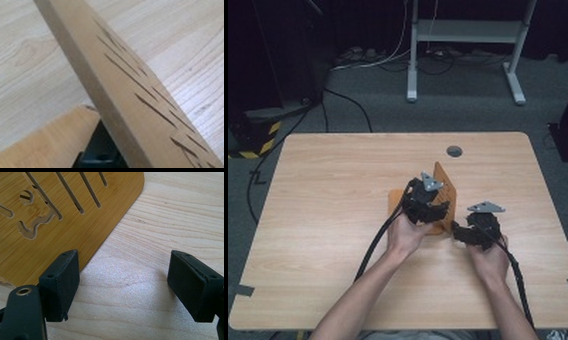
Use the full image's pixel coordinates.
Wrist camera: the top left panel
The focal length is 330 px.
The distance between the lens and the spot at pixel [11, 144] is 21 cm.
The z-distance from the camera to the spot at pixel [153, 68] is 24 cm.
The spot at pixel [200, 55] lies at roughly 24 cm from the camera.
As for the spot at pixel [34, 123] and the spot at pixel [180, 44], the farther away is the spot at pixel [180, 44].
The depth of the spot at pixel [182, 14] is 27 cm.
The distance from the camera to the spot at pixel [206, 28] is 26 cm.
